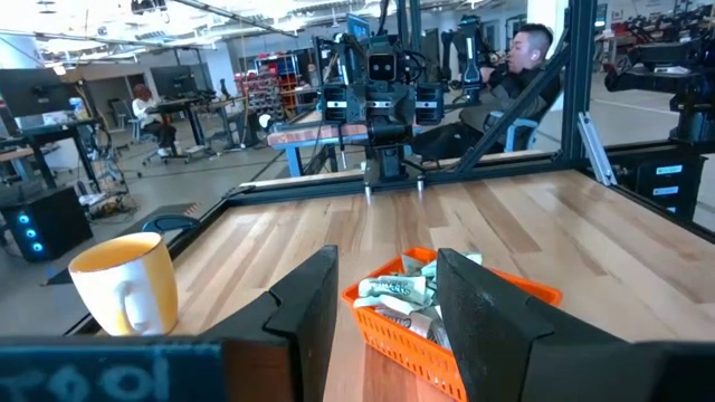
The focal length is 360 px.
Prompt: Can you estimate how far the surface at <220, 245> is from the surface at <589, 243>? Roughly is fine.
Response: 22 in

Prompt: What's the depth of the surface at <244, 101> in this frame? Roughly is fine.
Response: 166 in

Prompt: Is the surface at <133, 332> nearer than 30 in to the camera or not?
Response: yes

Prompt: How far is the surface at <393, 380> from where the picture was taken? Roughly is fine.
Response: 12 in

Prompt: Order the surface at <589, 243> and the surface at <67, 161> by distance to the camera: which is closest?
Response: the surface at <589, 243>

